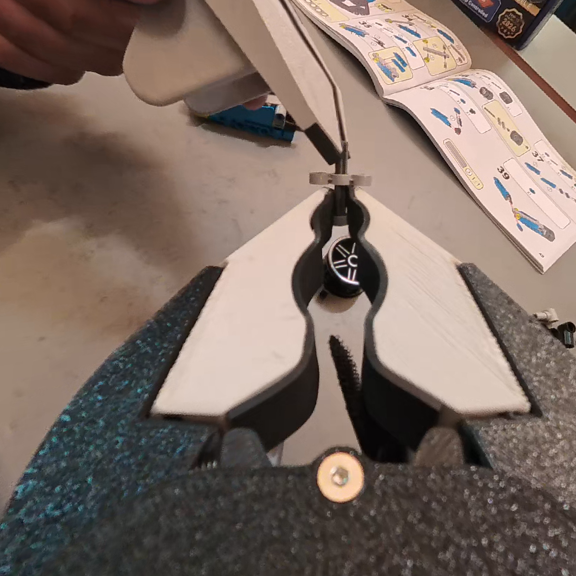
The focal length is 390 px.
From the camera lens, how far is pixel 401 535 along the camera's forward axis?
0.05 metres

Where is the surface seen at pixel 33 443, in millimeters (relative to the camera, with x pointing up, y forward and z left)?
(-56, 175, 93)

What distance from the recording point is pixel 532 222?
0.879ft

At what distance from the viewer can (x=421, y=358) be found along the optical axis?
72mm

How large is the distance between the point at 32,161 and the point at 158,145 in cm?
6.2

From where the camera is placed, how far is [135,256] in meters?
0.21

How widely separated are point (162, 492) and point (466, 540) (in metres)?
0.04

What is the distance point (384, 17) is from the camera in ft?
1.06

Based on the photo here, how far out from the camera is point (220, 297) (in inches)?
3.55

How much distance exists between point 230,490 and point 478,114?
338 millimetres

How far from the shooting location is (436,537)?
49 mm

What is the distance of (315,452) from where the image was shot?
0.19 metres

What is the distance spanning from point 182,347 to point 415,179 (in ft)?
0.78

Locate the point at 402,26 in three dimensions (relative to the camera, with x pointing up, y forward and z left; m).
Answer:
(0.248, 0.319, -0.109)

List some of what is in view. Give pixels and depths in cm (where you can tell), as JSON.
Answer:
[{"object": "open instruction booklet", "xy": [458, 94], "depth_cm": 29.2}, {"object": "thin black axle", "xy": [339, 209]}]
